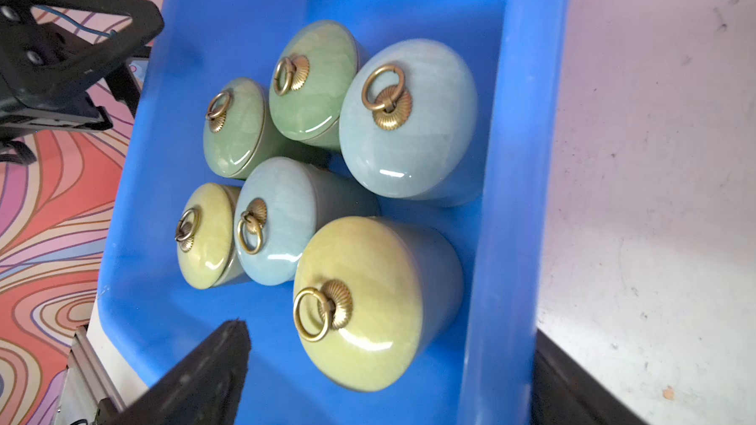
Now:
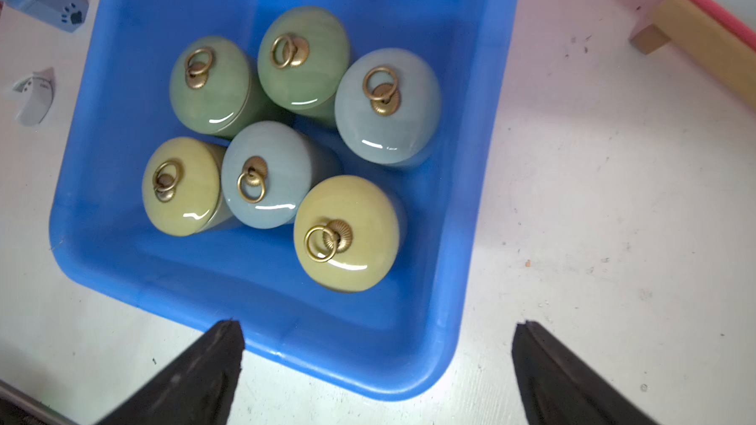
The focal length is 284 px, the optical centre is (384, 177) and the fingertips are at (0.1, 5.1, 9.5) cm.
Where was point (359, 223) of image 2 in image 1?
[362, 287]
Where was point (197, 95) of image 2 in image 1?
[216, 138]
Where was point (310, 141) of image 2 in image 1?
[332, 179]
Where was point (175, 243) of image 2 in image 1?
[201, 299]
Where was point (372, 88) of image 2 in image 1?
[375, 96]
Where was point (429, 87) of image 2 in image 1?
[457, 83]
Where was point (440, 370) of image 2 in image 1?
out of view
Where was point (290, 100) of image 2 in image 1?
[296, 129]
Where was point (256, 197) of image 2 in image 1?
[254, 247]
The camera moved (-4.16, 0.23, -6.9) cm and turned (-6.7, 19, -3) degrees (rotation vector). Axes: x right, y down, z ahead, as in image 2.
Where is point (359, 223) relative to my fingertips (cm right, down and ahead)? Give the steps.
Match in image 1: (362, 287)
Lens distortion: small
Corrected for the turn = (362, 287) rotated by (6.7, -19, 3) degrees = (258, 254)
Disparity in x = 258 − 359 = -101 px
Pixels from centre = 258 − 384 = -126 px
Depth = (focal length × move right − pixels from centre × move ahead) ÷ disparity = (284 × (-4.16) − (-126) × (-6.9)) ÷ (-101) = (-1181.44 − 869.4) ÷ (-101) = -2050.84 ÷ (-101) = 20.3 cm
Right of the camera ≈ -1.8 cm
Down from the camera ≈ 3.1 cm
From the fingertips = (right, down, depth) − fingertips = (-1.8, 3.1, 20.3) − (0.1, 5.1, 9.5) = (-1.9, -2.0, 10.8) cm
If I closed now, would that point be between the fingertips? no
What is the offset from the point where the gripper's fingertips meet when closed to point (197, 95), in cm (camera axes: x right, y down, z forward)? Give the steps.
Match in image 1: (216, 138)
Lens distortion: small
Corrected for the turn = (216, 138) rotated by (6.7, -19, 3) degrees = (46, 69)
Disparity in x = 46 − 197 = -151 px
Pixels from centre = 46 − 384 = -338 px
Depth = (focal length × move right − pixels from centre × move ahead) ÷ disparity = (284 × (-4.16) − (-338) × (-6.9)) ÷ (-151) = (-1181.44 − 2332.2) ÷ (-151) = -3513.64 ÷ (-151) = 23.3 cm
Right of the camera ≈ -15.4 cm
Down from the camera ≈ -6.3 cm
From the fingertips = (right, down, depth) − fingertips = (-15.4, -6.3, 23.3) − (0.1, 5.1, 9.5) = (-15.5, -11.4, 13.8) cm
If I closed now, would that point be between the fingertips? no
